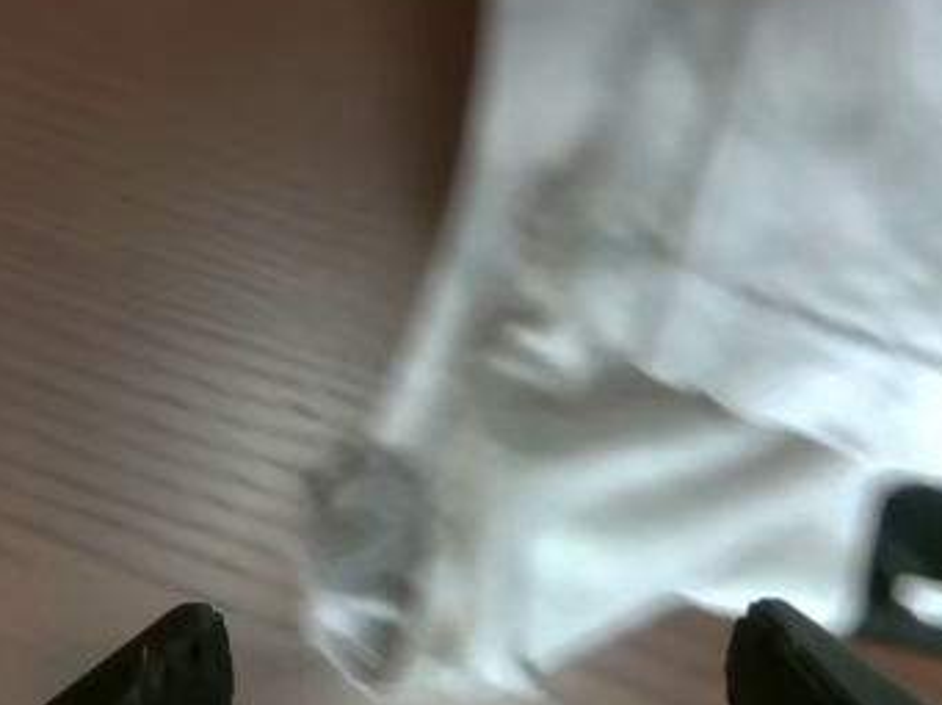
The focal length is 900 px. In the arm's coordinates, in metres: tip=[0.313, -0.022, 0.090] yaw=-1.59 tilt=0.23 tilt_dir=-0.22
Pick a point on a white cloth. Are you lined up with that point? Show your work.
White cloth: pixel (907, 217)
Spot straight below the gripper: (456, 378)
Error right in the image ≈ 0.093 m
Error up in the image ≈ 0.036 m
Image right, in the arm's axes = (cos(yaw), sin(yaw)) = (cos(-1.59), sin(-1.59)) = (-0.019, -1.000)
Image up, in the arm's axes = (-sin(yaw), cos(yaw)) = (1.000, -0.019)
Move = error right × image right + error up × image up = 0.093 × (-0.019, -1.000) + 0.036 × (1.000, -0.019) = (0.034, -0.094) m
New position = tip + move = (0.313, -0.022) + (0.034, -0.094) = (0.347, -0.116) m
Length of the move = √(0.034² + (-0.094)²) = 0.100 m
Lined up (within 0.02 m)? 0.100 ≥ 0.02, so no
